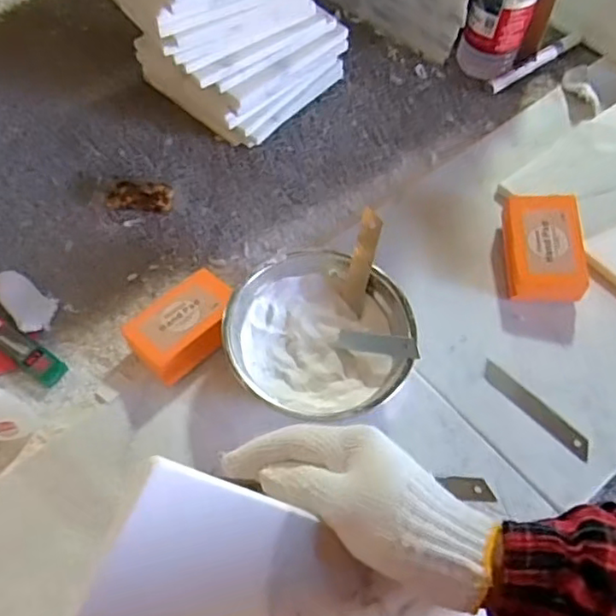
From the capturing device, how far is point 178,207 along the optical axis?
0.62 metres

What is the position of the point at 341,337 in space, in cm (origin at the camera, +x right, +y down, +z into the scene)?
(2.6, 2.5, 51.5)

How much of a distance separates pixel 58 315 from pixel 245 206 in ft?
0.69

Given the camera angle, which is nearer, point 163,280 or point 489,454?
point 489,454

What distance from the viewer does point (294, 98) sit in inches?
26.17

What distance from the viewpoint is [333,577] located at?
1.089ft

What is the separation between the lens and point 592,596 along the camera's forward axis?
28.6 centimetres

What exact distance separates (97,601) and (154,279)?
0.36 metres

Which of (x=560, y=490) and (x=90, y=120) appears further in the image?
(x=90, y=120)

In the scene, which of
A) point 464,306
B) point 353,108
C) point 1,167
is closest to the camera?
point 464,306

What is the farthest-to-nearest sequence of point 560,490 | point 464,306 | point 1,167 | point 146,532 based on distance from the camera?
1. point 1,167
2. point 464,306
3. point 560,490
4. point 146,532

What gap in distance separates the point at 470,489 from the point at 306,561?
206 millimetres

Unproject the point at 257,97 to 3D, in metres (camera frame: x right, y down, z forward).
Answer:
(-0.052, -0.210, 0.622)

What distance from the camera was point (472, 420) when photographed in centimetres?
50.9

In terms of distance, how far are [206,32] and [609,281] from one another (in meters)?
0.43

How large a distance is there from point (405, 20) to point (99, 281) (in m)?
0.48

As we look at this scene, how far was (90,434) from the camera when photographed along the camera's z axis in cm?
48.4

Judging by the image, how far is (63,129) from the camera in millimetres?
662

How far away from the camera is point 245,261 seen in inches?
23.17

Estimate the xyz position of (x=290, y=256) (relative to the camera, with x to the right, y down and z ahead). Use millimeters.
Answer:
(-16, -43, 520)

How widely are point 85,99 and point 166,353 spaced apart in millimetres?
363

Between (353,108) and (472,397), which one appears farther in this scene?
(353,108)

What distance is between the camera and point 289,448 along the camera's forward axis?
0.36 metres
